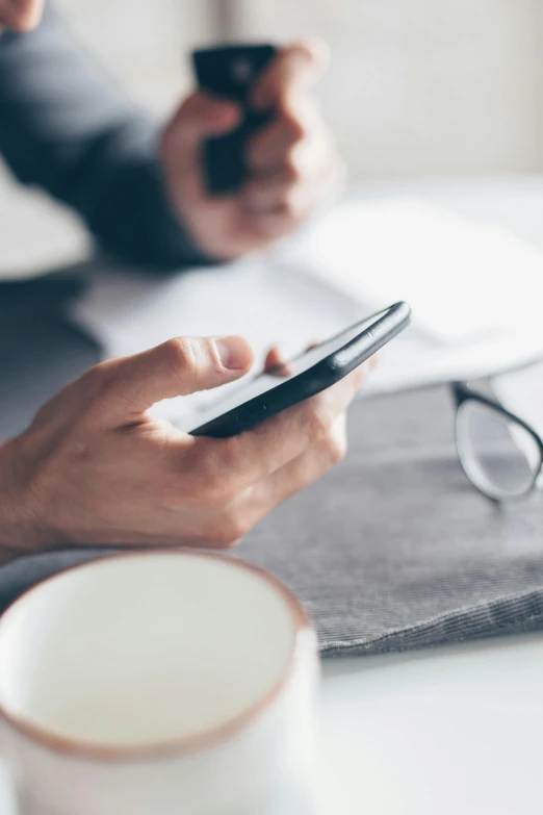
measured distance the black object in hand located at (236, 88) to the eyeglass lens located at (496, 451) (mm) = 376
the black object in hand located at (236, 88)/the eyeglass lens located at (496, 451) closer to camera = eyeglass lens
